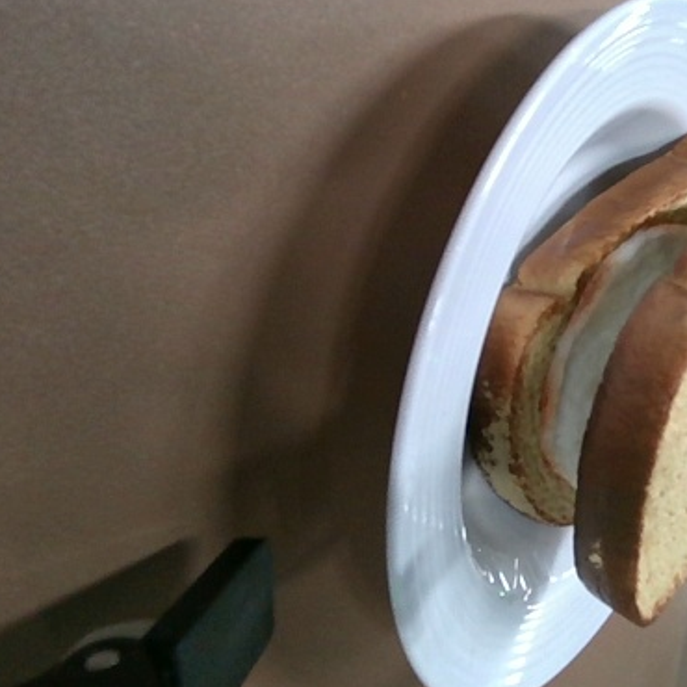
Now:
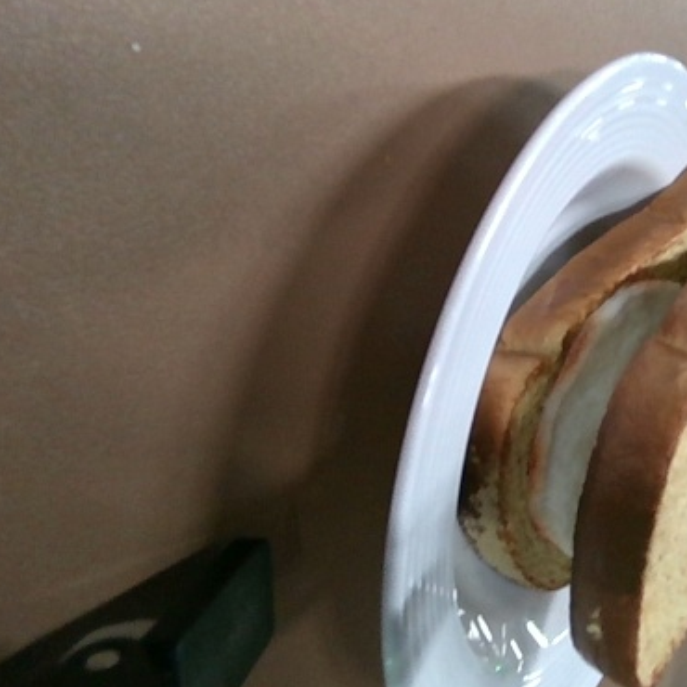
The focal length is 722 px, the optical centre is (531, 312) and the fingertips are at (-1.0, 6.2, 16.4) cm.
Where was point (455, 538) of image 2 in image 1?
[462, 482]
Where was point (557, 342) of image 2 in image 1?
[572, 282]
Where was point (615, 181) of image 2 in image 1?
[636, 123]
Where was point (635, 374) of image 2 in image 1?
[643, 313]
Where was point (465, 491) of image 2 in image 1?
[474, 430]
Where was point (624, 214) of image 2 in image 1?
[647, 158]
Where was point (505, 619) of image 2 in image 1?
[517, 552]
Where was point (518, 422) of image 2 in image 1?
[531, 359]
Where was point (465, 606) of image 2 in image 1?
[476, 539]
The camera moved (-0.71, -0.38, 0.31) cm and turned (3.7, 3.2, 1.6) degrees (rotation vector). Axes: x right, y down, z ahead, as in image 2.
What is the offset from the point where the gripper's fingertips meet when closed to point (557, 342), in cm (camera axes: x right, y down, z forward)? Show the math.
In image 1: (572, 282)
Lens distortion: small
Corrected for the turn = (572, 282) rotated by (-3.7, -3.2, -1.6) degrees = (531, 328)
Parallax in x = 531 − 557 = -26 px
Pixels from centre = 531 − 531 = 0 px
Depth = (focal length × move right − pixels from centre × move ahead) / parallax = (722 × (-0.71) − 0 × 0.31) / (-26) = (-512.62 − 0) / (-26) = -512.62 / (-26) = 19.7 cm
Right of the camera = (x − centre x) × depth / focal length = (557 − 531) × 19.7 / 722 = 0.7 cm
Down from the camera = (y − centre y) × depth / focal length = (342 − 312) × 19.7 / 722 = 0.8 cm
Offset = (right, down, depth) − fingertips = (0.7, 0.8, 19.7) − (-1.0, 6.2, 16.4) = (1.7, -5.4, 3.3) cm
Between the fingers? no
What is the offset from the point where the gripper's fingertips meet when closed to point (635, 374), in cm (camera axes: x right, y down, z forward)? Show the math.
In image 1: (643, 313)
Lens distortion: small
Corrected for the turn = (643, 313) rotated by (-3.7, -3.2, -1.6) degrees = (603, 357)
Parallax in x = 603 − 635 = -32 px
Pixels from centre = 603 − 531 = 72 px
Depth = (focal length × move right − pixels from centre × move ahead) / parallax = (722 × (-0.71) − 72 × 0.31) / (-32) = (-512.62 − 22.32) / (-32) = -534.94 / (-32) = 16.7 cm
Right of the camera = (x − centre x) × depth / focal length = (635 − 531) × 16.7 / 722 = 2.4 cm
Down from the camera = (y − centre y) × depth / focal length = (374 − 312) × 16.7 / 722 = 1.4 cm
Offset = (right, down, depth) − fingertips = (2.4, 1.4, 16.7) − (-1.0, 6.2, 16.4) = (3.4, -4.8, 0.3) cm
Between the fingers? no
